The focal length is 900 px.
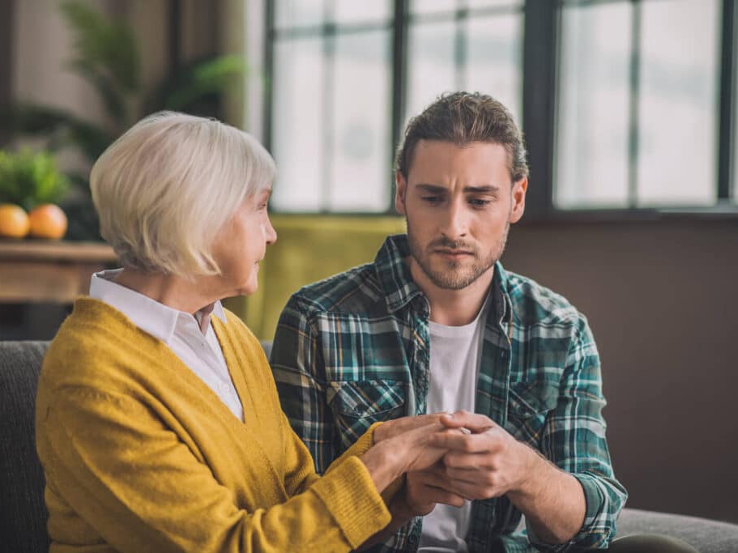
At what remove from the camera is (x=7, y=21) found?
585cm

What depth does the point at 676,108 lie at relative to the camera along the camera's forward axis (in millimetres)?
3801

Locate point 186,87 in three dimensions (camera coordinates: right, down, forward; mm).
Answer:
(-1048, -1090, 5154)

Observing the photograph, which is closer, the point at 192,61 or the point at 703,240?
the point at 703,240

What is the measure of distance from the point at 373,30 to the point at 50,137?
2.24m

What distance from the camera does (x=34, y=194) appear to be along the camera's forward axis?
331 centimetres

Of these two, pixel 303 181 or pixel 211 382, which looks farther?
pixel 303 181

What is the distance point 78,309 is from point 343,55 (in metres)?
4.01

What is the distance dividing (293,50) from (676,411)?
2961 mm

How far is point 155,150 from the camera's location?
3.86 feet

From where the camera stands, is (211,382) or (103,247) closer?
(211,382)

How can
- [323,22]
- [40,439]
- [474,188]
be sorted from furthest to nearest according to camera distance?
[323,22]
[474,188]
[40,439]

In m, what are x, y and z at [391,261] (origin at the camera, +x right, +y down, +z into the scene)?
(0.04, -0.03, 1.76)

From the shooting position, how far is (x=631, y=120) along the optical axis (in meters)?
3.95

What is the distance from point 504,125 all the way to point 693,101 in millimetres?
2323

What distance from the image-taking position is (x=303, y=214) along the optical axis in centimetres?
497

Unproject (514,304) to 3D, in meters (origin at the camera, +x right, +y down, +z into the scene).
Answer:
(0.28, 0.06, 1.76)

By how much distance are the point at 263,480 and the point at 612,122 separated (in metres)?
3.17

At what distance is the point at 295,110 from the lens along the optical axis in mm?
5188

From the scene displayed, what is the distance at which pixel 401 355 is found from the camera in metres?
1.67

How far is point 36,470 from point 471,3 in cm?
360

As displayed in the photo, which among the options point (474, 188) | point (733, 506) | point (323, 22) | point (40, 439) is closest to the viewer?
point (40, 439)

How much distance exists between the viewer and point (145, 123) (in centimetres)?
124
